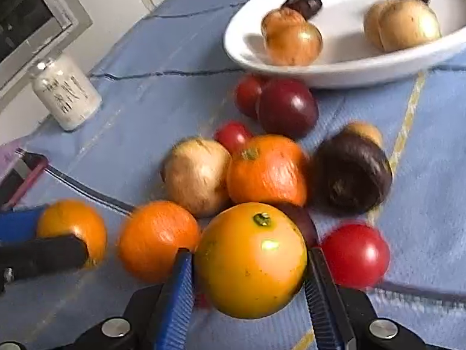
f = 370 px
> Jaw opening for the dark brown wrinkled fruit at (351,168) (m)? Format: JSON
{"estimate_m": 0.039}
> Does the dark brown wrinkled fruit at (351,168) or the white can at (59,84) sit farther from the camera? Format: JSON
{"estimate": "white can"}
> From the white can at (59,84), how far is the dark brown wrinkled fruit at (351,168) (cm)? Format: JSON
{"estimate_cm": 36.6}
